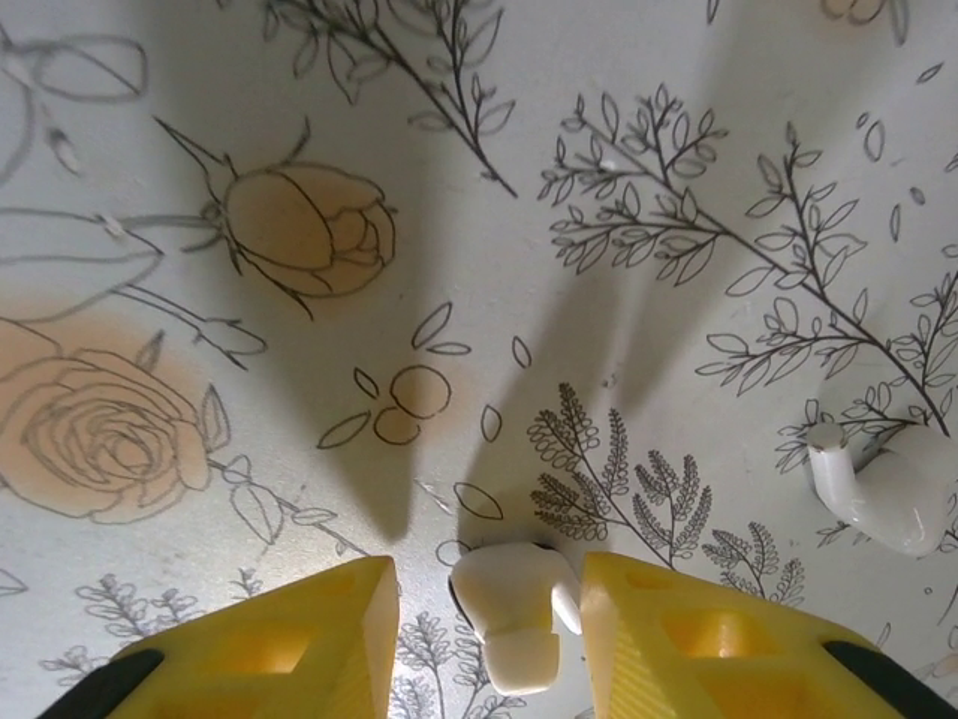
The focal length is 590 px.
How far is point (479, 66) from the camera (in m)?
0.063
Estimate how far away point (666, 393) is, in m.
0.091
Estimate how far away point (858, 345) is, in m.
0.095
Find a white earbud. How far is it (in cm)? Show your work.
Position in the image: (511, 611)
Endpoints: (497, 544), (555, 679)
Size in the image = sqrt((555 - 497)**2 + (679 - 544)**2) = 147 px
Actual size ~ 2.3 cm
Depth = focal length * actual size / size in the image = 590 * 2.3 / 147 = 9.2 cm
